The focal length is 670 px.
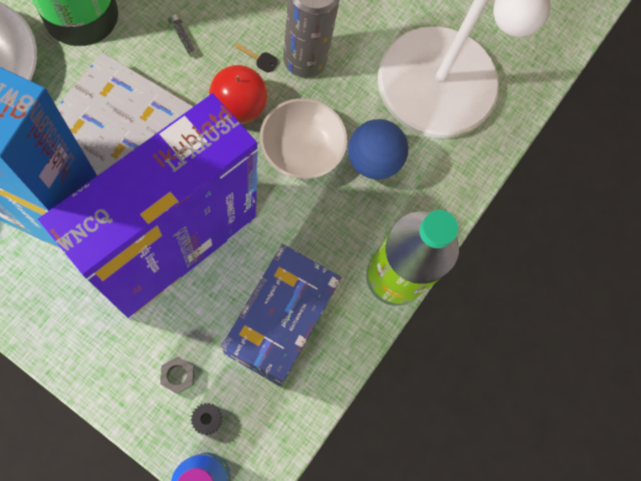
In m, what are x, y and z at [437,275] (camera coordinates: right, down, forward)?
(0.105, 0.031, 0.609)

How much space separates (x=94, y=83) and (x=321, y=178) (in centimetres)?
27.1

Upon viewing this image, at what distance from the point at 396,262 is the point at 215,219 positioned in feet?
0.58

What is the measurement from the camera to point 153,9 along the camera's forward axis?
0.81 meters

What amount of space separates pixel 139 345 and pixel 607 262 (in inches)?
43.13

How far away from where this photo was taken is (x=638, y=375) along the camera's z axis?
4.536 ft

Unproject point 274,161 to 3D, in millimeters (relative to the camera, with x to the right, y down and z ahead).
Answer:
(-52, -88, 747)

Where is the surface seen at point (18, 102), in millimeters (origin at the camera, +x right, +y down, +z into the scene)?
(-198, -90, 435)

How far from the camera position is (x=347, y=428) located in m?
1.29

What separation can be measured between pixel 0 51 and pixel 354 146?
16.73 inches

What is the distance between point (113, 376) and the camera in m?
0.68

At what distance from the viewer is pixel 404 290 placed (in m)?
0.66

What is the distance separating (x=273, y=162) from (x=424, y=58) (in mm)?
231

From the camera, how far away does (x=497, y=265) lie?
1418 millimetres

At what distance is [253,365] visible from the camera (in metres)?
0.64

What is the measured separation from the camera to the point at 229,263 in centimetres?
72.7

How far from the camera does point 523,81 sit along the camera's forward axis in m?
0.83
